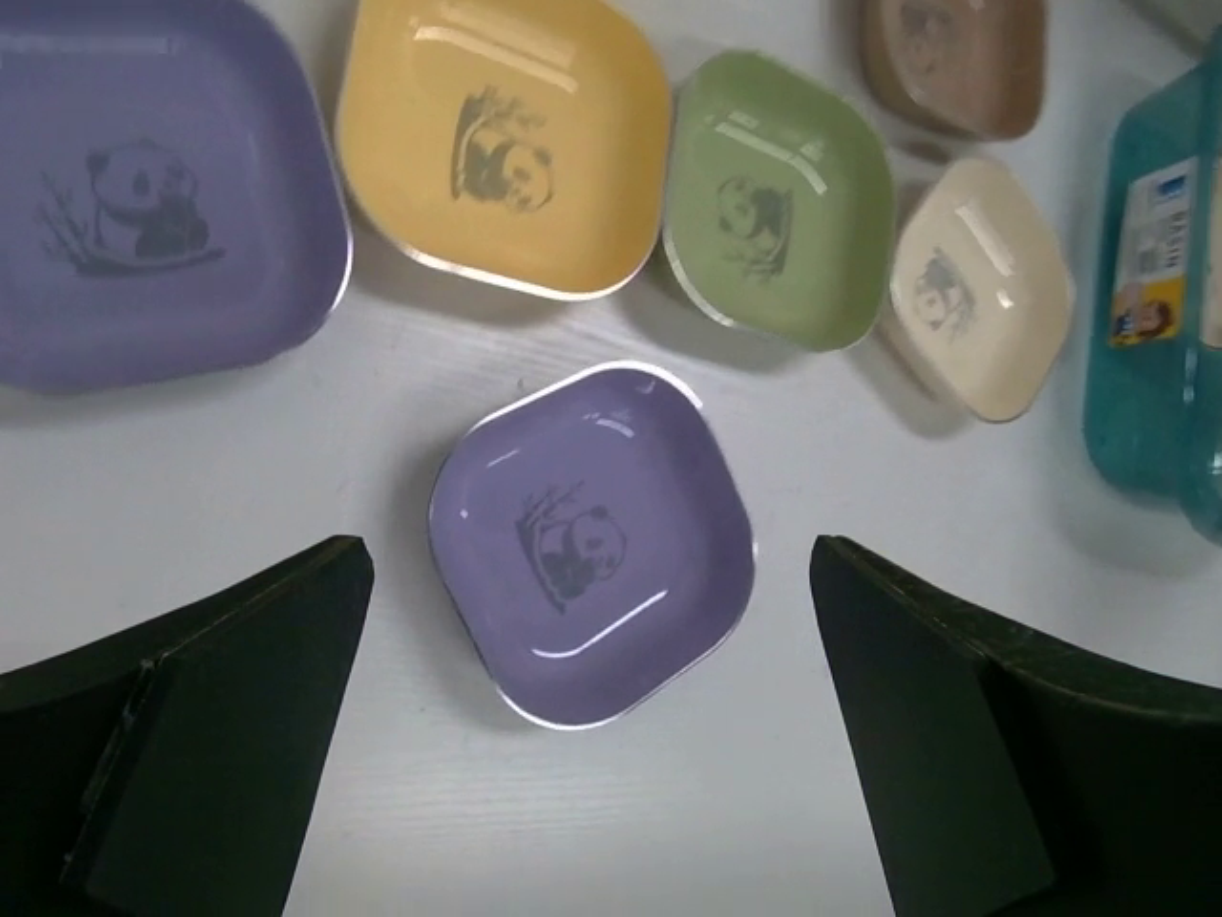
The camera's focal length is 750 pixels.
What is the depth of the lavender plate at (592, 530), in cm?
35.0
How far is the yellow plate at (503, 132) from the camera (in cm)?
33.0
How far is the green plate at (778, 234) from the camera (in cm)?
38.9
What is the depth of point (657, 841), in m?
0.371
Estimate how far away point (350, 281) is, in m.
0.312
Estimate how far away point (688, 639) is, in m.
0.354
